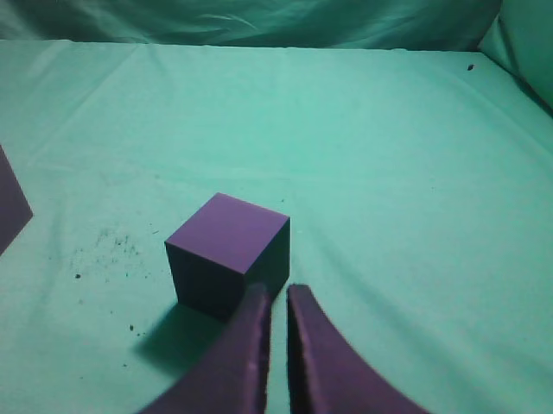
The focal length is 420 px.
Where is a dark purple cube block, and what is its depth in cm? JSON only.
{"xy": [226, 254], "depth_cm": 24.0}
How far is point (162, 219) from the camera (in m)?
0.348
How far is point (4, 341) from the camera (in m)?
0.260
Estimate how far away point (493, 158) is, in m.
0.411
